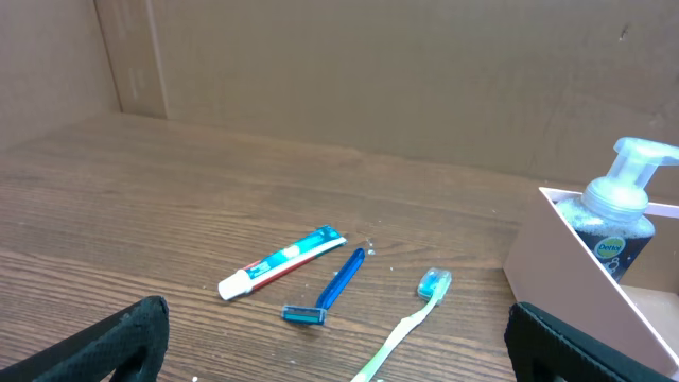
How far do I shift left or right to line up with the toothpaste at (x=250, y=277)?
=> Left: 7.9 centimetres.
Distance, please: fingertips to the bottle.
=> Around 29.2 centimetres.
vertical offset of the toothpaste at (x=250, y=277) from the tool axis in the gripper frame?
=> Down: 12.8 centimetres.
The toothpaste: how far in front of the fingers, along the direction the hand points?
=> Around 16.8 centimetres.
